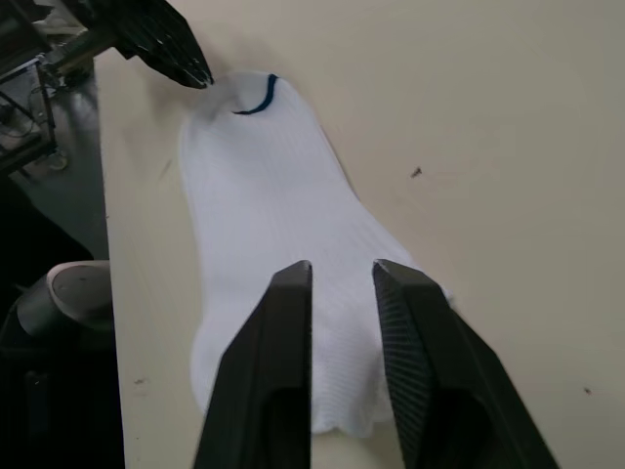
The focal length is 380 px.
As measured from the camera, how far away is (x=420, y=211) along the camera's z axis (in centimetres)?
17.4

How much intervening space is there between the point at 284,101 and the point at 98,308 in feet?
0.827

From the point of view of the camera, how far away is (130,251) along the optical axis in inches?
8.27

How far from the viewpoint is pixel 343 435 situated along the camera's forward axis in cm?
12.7

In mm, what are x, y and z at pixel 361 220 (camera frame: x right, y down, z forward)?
(24, -5, 179)

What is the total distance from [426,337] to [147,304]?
159 mm

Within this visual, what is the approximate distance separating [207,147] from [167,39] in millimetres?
63

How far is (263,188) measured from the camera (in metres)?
0.208

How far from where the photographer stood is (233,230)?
19.7 cm

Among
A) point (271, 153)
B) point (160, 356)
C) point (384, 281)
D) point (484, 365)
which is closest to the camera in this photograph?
point (484, 365)

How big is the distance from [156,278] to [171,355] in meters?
0.043

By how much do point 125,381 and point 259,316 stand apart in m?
0.128

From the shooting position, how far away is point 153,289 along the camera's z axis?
19.1 cm

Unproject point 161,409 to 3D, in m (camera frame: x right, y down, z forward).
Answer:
(-0.062, 0.074, 0.157)

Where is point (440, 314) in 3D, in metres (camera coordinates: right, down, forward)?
(0.024, 0.015, 0.070)

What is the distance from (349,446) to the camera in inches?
4.91

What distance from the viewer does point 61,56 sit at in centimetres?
23.2

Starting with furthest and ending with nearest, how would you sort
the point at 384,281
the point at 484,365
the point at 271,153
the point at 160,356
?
the point at 271,153 > the point at 160,356 > the point at 384,281 > the point at 484,365

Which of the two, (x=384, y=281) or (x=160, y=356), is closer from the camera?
(x=384, y=281)

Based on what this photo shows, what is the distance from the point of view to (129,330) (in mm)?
181

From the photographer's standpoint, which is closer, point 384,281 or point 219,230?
point 384,281

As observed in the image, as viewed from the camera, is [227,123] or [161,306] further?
[227,123]

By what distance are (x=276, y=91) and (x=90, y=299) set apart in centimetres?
25.1
